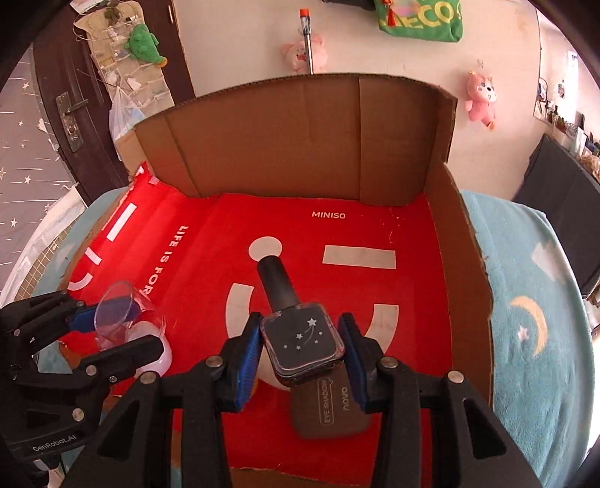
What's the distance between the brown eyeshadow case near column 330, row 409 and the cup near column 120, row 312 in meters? 0.140
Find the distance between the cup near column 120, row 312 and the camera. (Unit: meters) 0.109
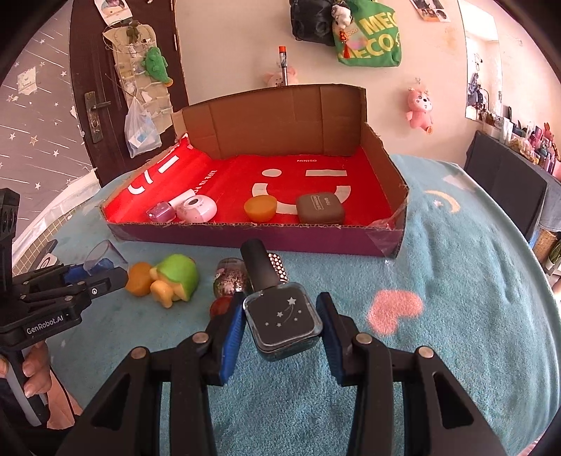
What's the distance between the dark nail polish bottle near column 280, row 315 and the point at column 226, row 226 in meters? 0.102
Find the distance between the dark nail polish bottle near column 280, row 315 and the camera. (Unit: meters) 0.101
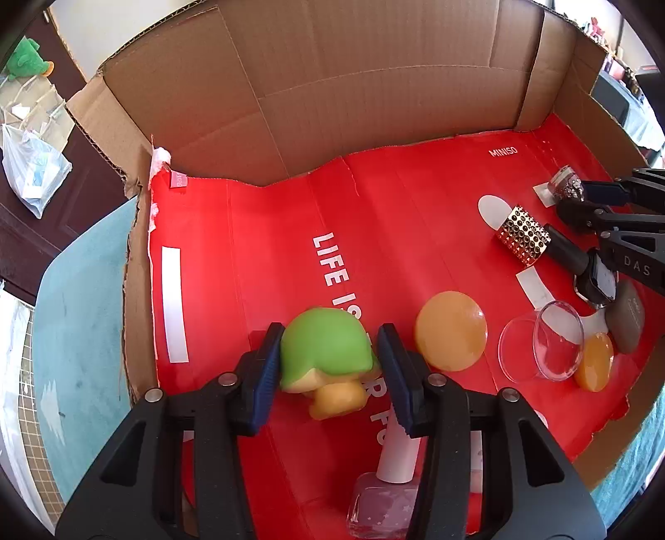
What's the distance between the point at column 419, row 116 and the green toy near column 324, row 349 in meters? 0.164
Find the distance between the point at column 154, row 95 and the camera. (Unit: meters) 0.087
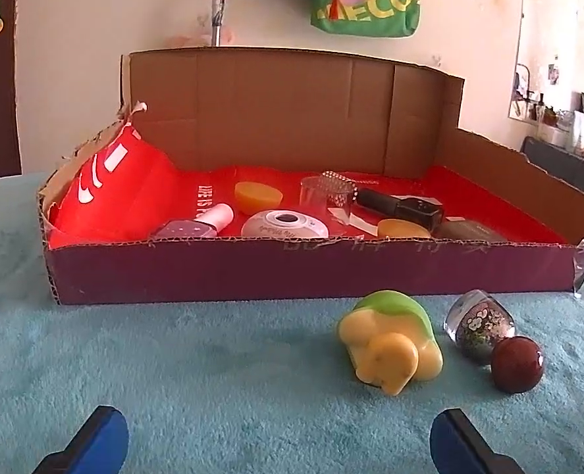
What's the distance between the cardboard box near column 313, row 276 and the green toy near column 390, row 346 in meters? 0.069
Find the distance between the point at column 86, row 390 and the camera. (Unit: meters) 0.140
